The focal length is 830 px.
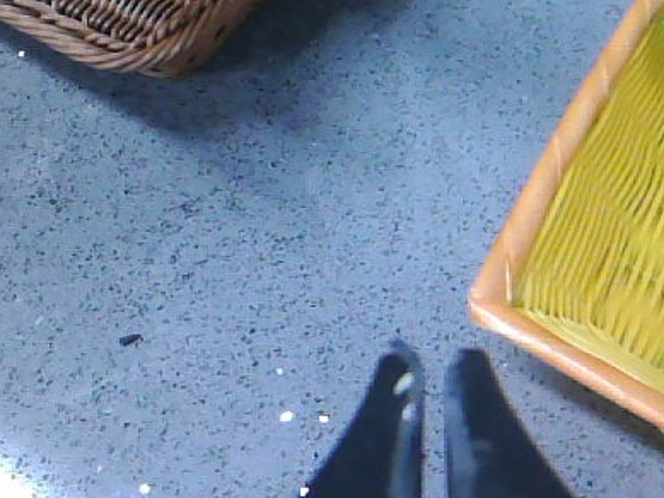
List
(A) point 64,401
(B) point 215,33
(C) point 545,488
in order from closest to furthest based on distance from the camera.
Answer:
(C) point 545,488, (A) point 64,401, (B) point 215,33

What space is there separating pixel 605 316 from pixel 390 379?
260 millimetres

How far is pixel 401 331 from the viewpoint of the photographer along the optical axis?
35.9 centimetres

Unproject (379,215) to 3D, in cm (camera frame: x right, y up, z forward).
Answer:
(2.2, 1.5, 38.7)

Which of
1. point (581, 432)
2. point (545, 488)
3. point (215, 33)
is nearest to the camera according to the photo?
point (545, 488)

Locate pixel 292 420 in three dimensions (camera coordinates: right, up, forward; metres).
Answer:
(-0.015, -0.069, 0.347)

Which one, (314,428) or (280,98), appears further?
(280,98)

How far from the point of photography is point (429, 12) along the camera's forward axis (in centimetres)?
44.1

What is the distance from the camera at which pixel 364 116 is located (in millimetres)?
413

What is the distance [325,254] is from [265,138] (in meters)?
0.072

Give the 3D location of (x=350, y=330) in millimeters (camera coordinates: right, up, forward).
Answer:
(8, -35, 362)

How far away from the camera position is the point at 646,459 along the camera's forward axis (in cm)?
32.3

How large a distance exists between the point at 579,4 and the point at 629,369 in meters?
0.228

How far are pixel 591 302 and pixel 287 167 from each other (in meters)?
0.157

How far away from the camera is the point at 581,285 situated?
0.331 metres

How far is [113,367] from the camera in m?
0.367

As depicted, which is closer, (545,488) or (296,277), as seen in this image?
(545,488)

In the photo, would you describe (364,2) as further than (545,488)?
Yes

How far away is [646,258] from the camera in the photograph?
0.354 meters

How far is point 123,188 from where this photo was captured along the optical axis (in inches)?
16.06

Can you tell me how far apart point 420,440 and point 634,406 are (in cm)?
20.4

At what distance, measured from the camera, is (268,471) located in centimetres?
34.0

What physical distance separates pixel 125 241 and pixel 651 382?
9.32 inches
